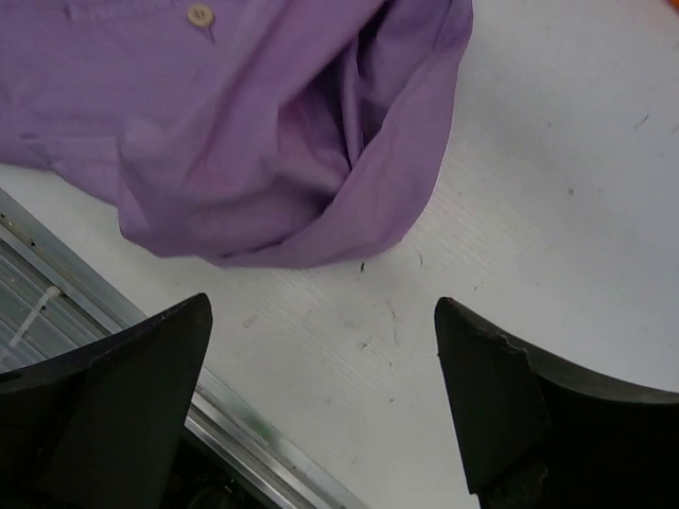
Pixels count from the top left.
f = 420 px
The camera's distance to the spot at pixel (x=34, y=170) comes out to 342 millimeters.
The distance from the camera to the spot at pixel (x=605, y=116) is 299 millimeters.
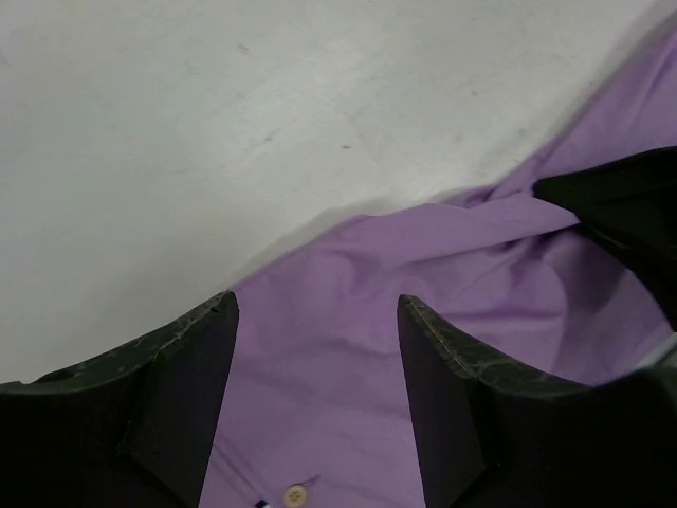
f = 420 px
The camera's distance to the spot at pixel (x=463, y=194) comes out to 283 millimeters.
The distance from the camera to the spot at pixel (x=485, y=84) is 277 millimeters.
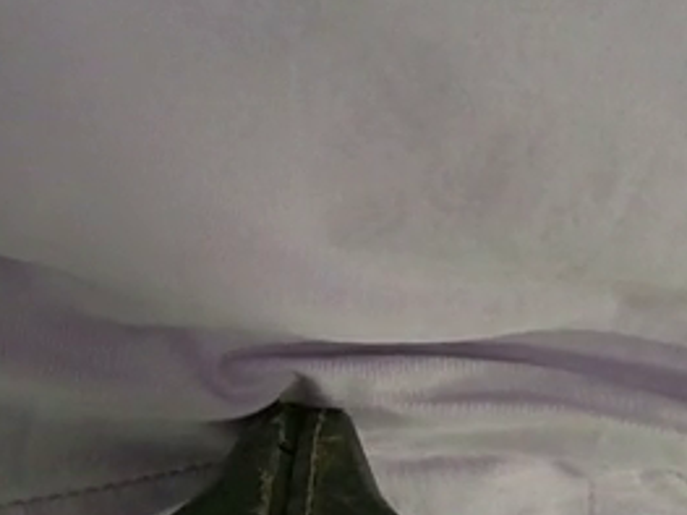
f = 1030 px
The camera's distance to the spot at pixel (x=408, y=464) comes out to 151 millimeters.
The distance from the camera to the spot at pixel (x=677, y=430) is 160 millimeters.
